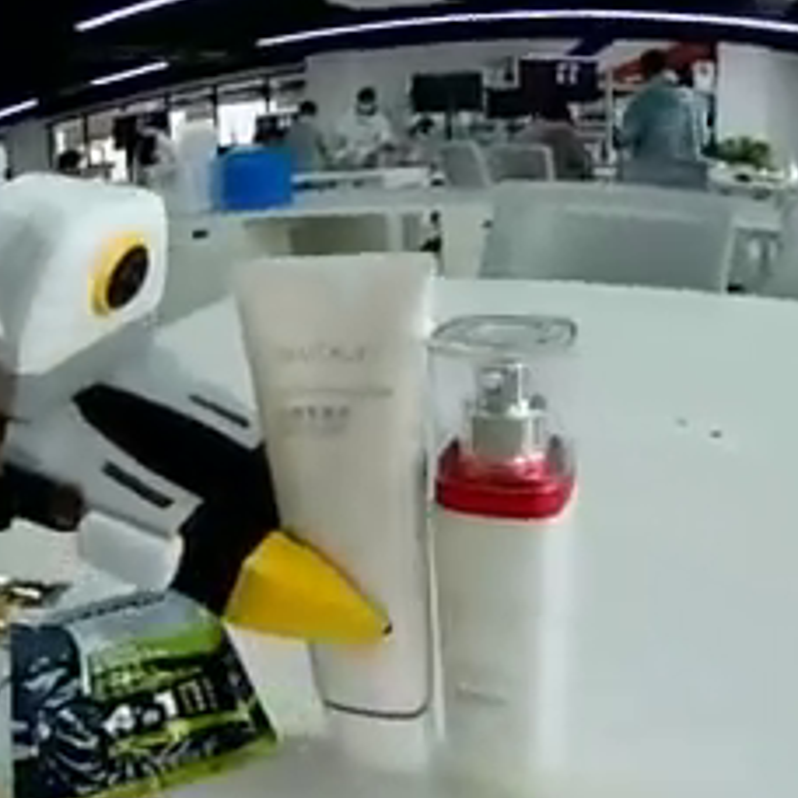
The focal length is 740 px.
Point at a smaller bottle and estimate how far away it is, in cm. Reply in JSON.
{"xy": [509, 477], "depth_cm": 20.1}
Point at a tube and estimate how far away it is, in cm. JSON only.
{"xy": [337, 327], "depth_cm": 19.8}
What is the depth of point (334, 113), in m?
5.280
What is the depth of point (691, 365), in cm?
70.5
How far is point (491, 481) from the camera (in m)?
0.202
